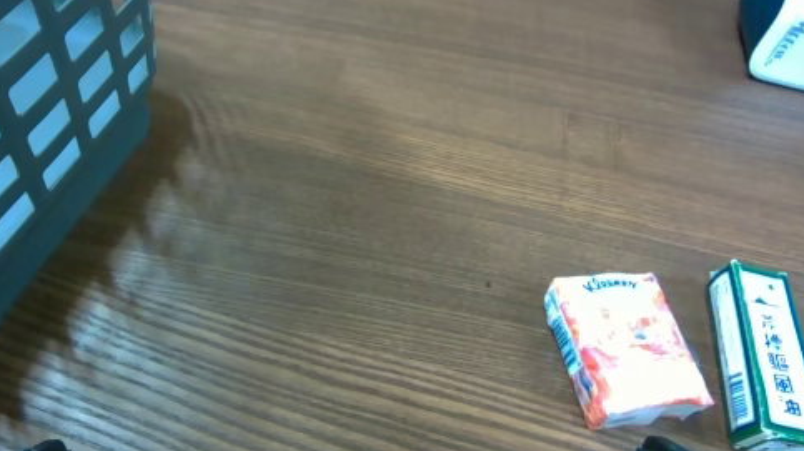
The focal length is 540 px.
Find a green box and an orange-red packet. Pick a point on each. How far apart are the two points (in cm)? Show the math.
Green box: pixel (776, 413), depth ≈ 23.8 cm
Orange-red packet: pixel (628, 358), depth ≈ 24.4 cm
Difference across the image ≈ 6.8 cm
Depth difference = 24.4 − 23.8 = 0.6 cm
Total distance = √(difference across the image² + depth difference²) = √(6.8² + 0.6²) = 6.8 cm
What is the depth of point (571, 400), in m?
0.261
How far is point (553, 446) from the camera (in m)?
0.248
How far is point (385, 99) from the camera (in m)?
0.367
